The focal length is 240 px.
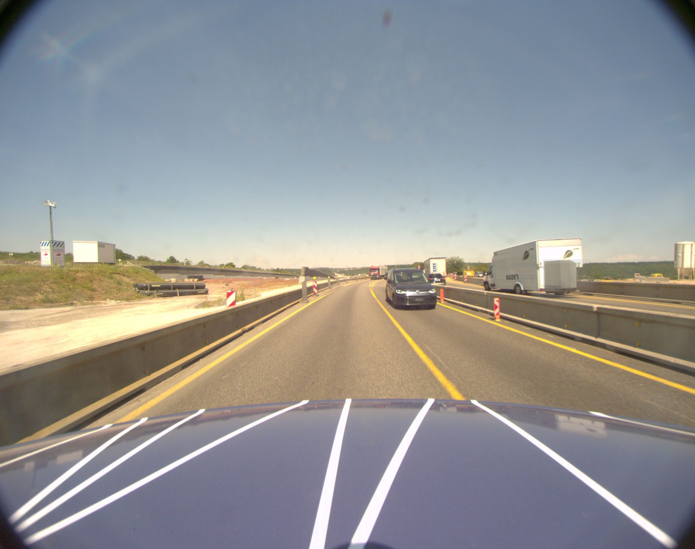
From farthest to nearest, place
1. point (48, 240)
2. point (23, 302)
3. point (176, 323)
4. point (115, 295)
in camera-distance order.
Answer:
point (48, 240) → point (115, 295) → point (23, 302) → point (176, 323)

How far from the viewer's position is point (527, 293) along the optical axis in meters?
13.5

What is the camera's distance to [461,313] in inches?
378

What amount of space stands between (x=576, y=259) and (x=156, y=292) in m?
33.9

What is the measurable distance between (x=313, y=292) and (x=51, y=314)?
48.3 ft

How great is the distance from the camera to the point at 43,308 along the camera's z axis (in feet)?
50.6

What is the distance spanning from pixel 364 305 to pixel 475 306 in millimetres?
5396

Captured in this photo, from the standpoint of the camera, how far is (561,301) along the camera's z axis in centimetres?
1231

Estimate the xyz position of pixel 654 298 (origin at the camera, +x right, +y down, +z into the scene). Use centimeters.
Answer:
(1326, 93, 1061)

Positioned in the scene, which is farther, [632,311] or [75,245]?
[75,245]

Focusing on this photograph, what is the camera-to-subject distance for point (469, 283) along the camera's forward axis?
32668mm

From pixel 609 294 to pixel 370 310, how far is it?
12546mm

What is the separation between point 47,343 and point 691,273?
87.3 m

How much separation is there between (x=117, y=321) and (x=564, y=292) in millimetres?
20593

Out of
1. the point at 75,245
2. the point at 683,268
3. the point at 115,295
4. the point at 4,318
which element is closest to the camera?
the point at 4,318

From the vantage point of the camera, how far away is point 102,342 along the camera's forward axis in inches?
270

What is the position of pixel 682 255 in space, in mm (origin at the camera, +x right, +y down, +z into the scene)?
(66914, -4298, 48898)

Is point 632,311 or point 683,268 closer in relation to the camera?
point 632,311

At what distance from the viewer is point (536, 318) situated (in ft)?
20.8

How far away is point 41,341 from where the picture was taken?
289 inches

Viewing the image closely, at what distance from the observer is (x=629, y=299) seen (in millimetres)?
11557

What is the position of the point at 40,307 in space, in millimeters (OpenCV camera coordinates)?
(-19638, 1938, 15520)

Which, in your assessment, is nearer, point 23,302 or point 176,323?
point 176,323
